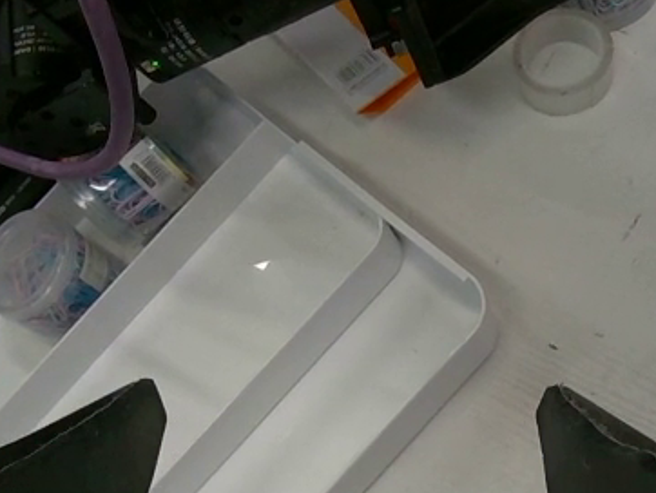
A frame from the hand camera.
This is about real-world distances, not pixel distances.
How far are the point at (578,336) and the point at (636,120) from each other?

approx. 11.4 centimetres

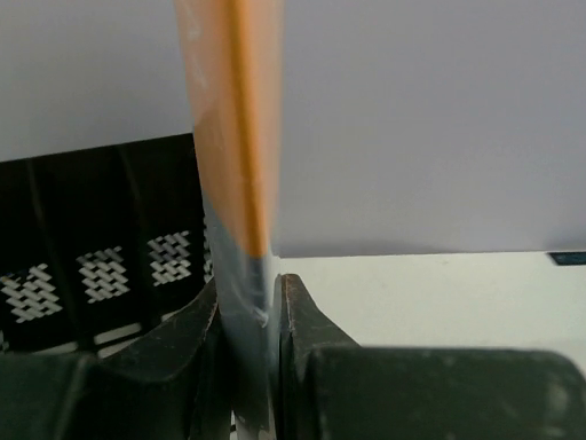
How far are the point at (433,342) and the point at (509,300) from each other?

approx. 17.4 centimetres

